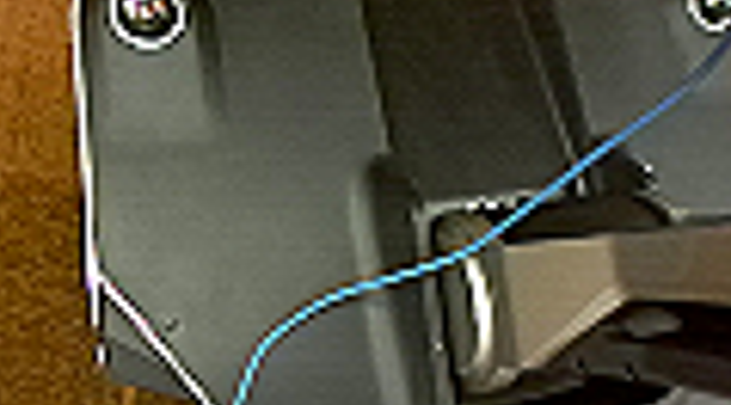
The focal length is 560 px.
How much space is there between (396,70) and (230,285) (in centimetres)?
23.0

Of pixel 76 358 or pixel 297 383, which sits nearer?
pixel 297 383

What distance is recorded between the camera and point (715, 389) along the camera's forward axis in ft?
0.91

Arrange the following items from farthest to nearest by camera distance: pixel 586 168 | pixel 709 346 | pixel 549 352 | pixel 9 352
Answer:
pixel 9 352 → pixel 586 168 → pixel 549 352 → pixel 709 346

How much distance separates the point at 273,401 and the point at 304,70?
0.25m

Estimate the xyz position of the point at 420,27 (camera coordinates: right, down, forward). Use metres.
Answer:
(0.050, -0.158, 0.508)

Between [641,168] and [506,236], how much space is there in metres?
0.19

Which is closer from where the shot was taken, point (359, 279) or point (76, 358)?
point (359, 279)

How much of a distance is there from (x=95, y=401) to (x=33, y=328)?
0.361ft

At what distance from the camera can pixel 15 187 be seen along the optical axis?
645 mm

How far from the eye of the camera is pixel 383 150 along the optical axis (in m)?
0.44

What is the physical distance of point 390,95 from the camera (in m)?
0.47

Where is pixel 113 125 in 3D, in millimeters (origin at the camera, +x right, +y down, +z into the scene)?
(-181, -55, 399)

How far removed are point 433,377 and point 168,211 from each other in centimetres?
22.0

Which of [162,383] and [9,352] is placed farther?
[9,352]

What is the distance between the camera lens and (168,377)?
38.2 centimetres

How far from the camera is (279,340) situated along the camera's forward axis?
1.275 feet

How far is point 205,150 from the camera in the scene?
41.3 cm

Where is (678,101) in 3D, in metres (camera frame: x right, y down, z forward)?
(0.298, -0.096, 0.534)

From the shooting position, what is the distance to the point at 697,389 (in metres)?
0.29

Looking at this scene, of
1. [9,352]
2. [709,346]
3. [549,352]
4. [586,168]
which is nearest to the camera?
[709,346]

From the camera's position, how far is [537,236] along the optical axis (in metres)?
0.39

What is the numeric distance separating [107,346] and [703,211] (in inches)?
20.10
